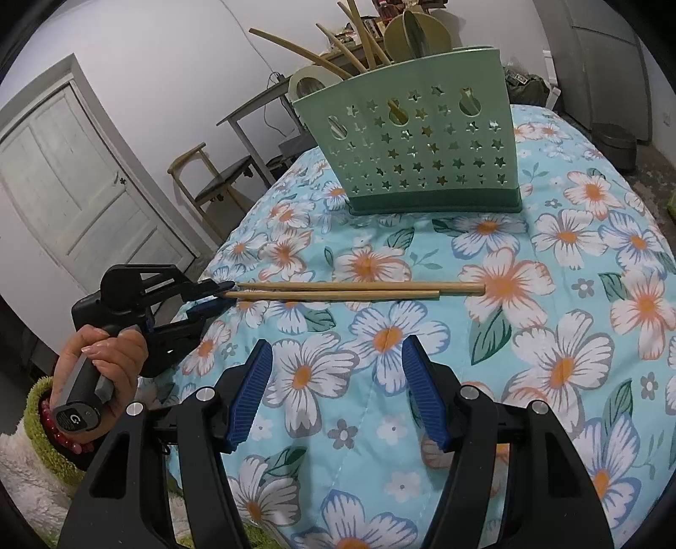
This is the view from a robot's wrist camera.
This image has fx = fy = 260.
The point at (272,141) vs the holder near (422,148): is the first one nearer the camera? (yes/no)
no
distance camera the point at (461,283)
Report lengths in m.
0.159 m
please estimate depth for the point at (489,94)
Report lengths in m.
0.122 m
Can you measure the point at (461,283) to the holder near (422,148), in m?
0.115 m
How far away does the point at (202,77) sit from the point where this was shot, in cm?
140.8 cm
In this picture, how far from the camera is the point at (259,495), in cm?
11.1 cm
